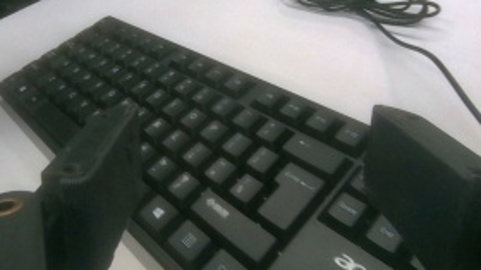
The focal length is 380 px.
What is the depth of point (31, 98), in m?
0.294
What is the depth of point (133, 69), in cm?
29.4
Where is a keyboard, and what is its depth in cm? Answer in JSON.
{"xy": [258, 224], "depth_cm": 17.9}
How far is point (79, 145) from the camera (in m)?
0.078
